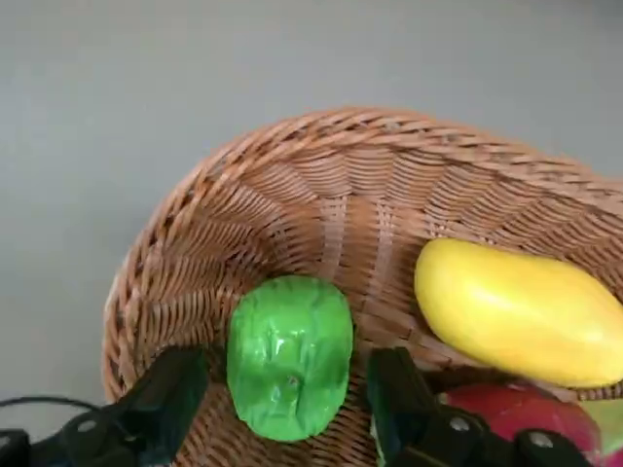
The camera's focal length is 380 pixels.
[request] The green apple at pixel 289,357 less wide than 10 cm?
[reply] Yes
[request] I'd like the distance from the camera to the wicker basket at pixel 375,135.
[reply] 17.0 cm
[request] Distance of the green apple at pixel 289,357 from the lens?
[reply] 16.1 cm
